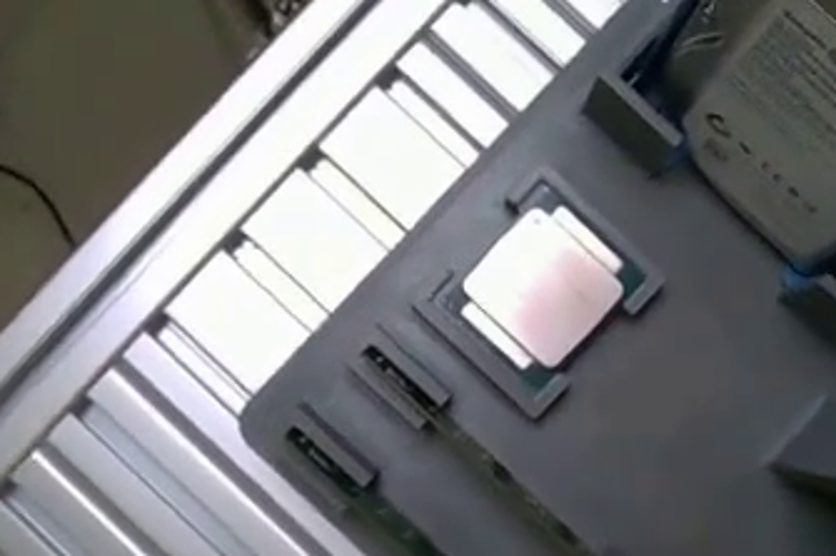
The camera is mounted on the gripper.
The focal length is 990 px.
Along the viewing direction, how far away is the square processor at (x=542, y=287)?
32.3 cm.

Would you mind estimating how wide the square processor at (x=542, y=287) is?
4.8 cm.

